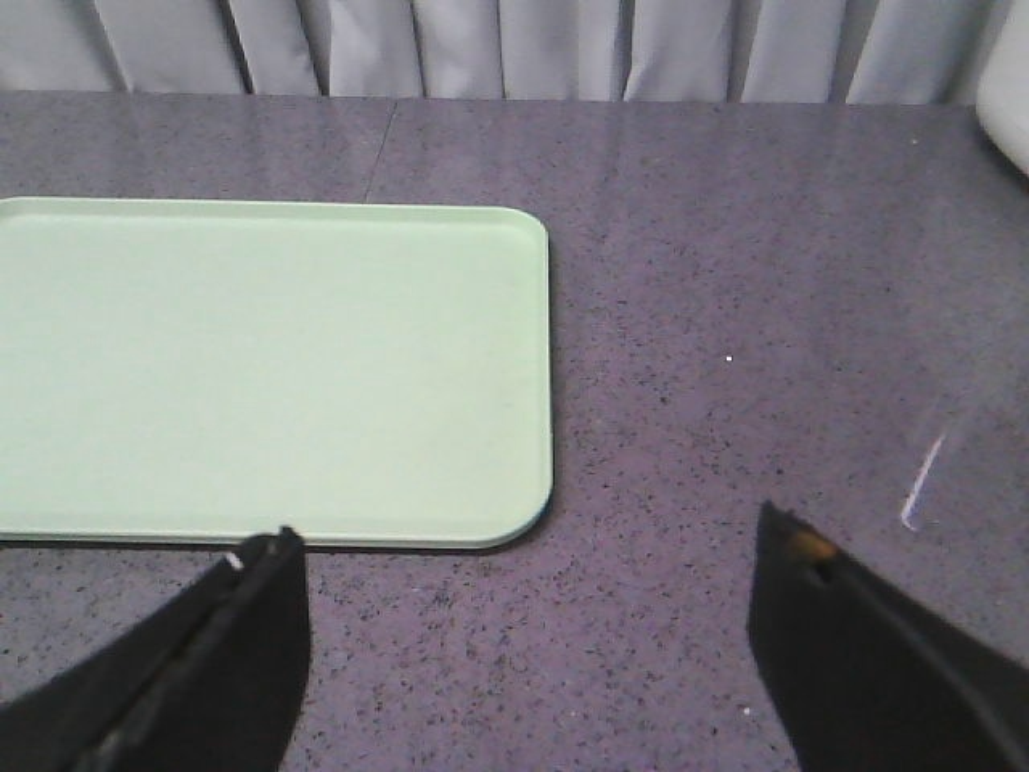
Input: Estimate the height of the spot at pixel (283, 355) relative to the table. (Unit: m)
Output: 0.000 m
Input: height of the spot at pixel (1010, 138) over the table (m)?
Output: 0.032 m
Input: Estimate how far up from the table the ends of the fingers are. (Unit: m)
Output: 0.185 m
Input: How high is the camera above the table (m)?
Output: 0.287 m
